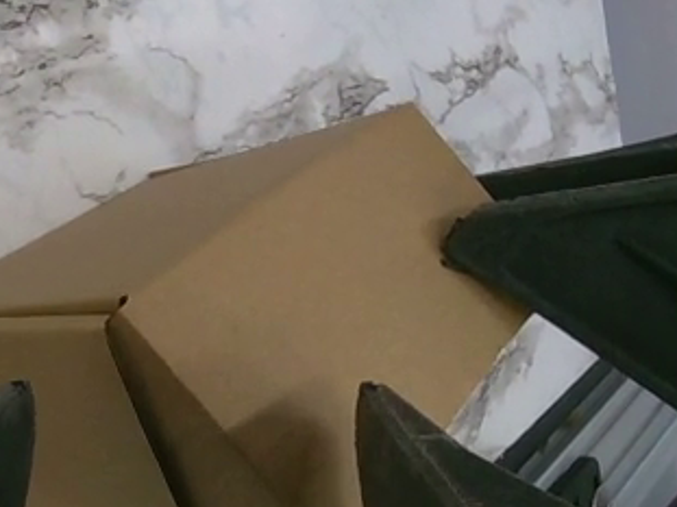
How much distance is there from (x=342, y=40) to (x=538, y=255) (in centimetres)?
20.4

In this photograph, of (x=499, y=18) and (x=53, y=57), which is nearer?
(x=53, y=57)

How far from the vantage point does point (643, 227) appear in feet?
0.653

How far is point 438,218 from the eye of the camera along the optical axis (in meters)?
0.205

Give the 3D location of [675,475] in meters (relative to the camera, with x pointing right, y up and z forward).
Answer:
(0.269, -0.180, 0.715)

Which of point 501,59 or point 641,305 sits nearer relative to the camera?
point 641,305

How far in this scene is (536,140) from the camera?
20.97 inches

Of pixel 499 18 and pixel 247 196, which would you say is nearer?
pixel 247 196

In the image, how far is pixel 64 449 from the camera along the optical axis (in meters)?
0.168

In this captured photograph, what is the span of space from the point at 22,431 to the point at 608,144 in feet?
1.827

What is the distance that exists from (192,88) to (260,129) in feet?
0.120

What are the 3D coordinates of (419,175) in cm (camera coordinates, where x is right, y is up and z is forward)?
(1.8, 1.8, 20.6)

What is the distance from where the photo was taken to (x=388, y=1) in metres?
0.409

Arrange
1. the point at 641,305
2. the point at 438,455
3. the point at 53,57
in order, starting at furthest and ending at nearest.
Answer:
the point at 53,57, the point at 641,305, the point at 438,455

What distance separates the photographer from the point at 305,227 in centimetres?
17.5

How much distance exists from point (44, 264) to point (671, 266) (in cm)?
14.5

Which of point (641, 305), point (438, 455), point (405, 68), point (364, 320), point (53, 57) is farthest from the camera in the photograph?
point (405, 68)

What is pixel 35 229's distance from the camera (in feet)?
0.809

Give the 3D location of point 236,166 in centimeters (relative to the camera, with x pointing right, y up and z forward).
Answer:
(-2.7, 2.3, 22.3)

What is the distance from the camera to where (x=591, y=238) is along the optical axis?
201 mm

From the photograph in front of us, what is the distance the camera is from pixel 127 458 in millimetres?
154

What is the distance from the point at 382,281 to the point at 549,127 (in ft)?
1.287

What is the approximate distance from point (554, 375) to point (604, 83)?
218mm
